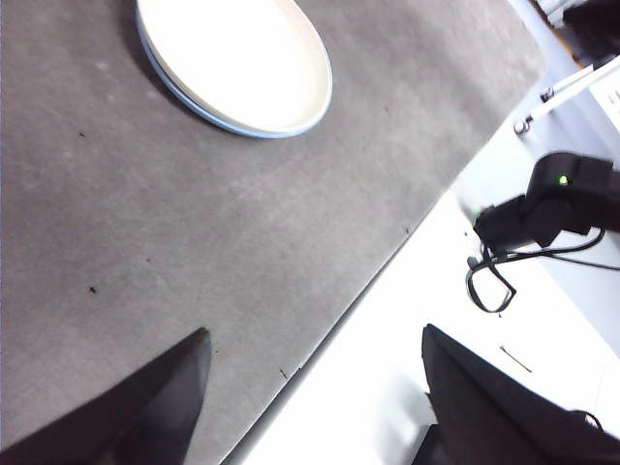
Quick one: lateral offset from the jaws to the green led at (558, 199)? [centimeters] 24.4 centimeters to the right
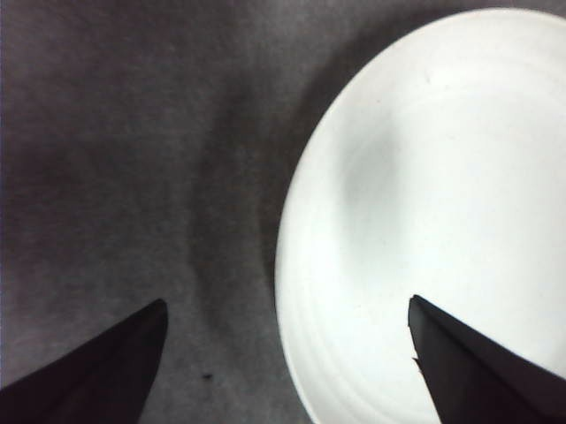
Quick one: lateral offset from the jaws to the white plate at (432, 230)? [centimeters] 6.3 centimeters to the right
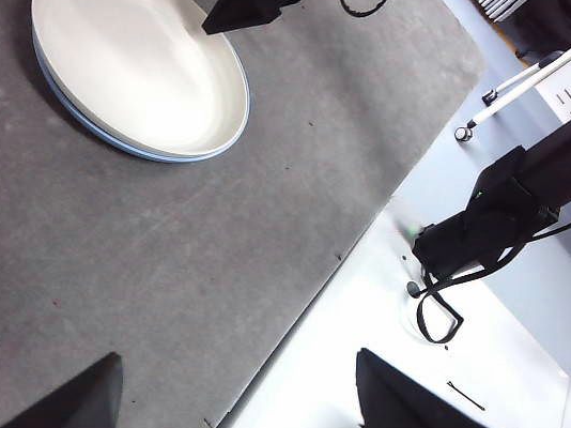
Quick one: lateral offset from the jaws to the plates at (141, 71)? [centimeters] 9.2 centimeters to the left
